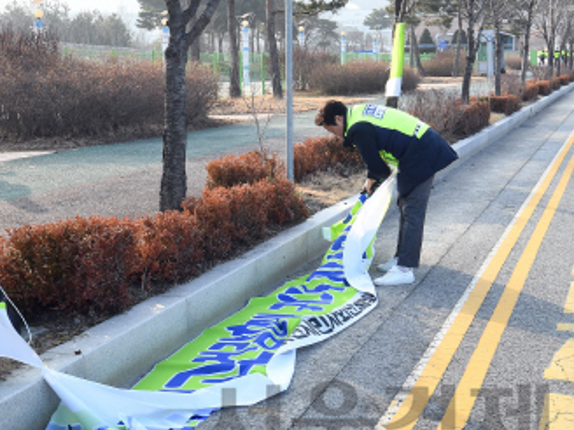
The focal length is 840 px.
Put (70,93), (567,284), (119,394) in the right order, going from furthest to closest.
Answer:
(70,93) → (567,284) → (119,394)

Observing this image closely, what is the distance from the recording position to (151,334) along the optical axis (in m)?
4.73

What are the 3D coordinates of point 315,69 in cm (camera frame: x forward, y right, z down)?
(3053, 106, -531)

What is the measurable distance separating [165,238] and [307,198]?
3646mm

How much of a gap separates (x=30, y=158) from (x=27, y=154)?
0.49 meters

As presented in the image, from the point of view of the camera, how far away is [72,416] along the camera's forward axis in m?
3.88

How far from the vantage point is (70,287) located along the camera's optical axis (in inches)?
189

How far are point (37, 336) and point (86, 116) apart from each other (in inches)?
434

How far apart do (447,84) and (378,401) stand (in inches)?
1486

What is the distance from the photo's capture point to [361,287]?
609 cm

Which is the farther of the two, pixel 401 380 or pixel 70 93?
pixel 70 93

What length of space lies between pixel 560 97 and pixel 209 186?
2726cm

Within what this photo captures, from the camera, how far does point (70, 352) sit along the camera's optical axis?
4.19 m

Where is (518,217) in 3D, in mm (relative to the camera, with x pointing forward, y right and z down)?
(8758, 2475, 27)

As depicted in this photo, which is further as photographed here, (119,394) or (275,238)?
(275,238)

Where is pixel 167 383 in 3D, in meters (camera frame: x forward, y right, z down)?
(4.40, -0.61, 0.87)

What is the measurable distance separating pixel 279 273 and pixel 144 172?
17.5ft

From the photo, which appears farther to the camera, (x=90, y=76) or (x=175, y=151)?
(x=90, y=76)

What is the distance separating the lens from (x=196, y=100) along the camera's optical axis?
58.7ft

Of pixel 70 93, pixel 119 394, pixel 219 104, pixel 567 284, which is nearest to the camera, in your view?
pixel 119 394

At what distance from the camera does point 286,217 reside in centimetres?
749

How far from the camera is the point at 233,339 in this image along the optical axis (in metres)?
4.98

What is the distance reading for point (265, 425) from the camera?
3.90 m
